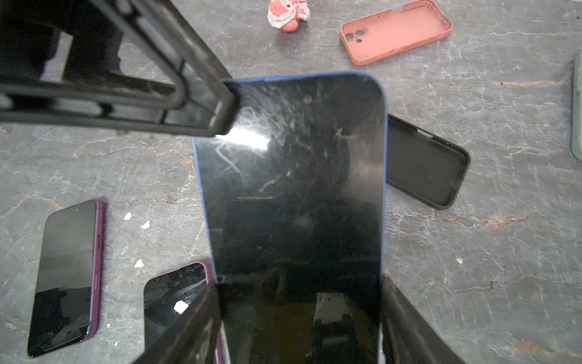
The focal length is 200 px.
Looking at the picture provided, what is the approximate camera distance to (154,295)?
213 mm

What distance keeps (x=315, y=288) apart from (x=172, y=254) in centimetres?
22.0

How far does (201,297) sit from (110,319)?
9.58 inches

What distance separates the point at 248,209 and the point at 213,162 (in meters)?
0.021

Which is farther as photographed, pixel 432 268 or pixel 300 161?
pixel 432 268

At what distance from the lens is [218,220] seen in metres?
0.081

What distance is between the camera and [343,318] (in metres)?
0.083

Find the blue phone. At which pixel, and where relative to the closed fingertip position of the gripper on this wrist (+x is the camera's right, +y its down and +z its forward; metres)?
[292,205], offset (-0.001, -0.039, -0.015)

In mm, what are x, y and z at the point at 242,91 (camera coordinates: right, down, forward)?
(-19, -27, 71)

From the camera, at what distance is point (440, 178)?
22.6 cm

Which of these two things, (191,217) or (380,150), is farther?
(191,217)

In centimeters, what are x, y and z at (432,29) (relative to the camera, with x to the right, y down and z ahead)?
(19.6, -20.0, 30.2)

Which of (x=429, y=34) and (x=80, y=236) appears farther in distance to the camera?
(x=429, y=34)

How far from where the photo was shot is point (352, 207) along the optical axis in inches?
3.07

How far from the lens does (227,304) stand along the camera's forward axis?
0.086m

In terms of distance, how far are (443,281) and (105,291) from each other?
358 mm

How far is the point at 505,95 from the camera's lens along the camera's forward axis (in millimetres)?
256

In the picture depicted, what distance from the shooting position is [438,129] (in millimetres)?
250
